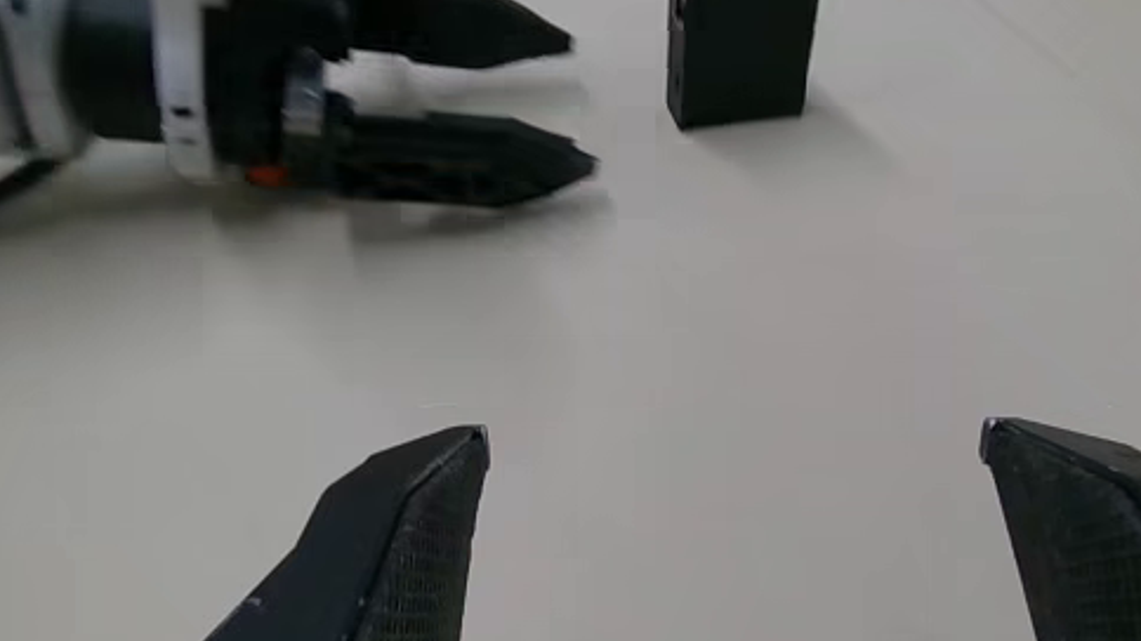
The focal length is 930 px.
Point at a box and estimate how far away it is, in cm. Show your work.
Position in the image: (743, 29)
Opposite edges: (669, 31), (815, 34)
Apparent size = √((815 - 669)² + (34 - 31)²) = 146 px
Actual size ≈ 4.7 cm
Distance from the camera = focal length · actual size / apparent size = 930 · 4.7 / 146 = 29.9 cm
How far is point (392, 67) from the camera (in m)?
0.335
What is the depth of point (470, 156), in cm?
26.1
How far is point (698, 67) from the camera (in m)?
0.293
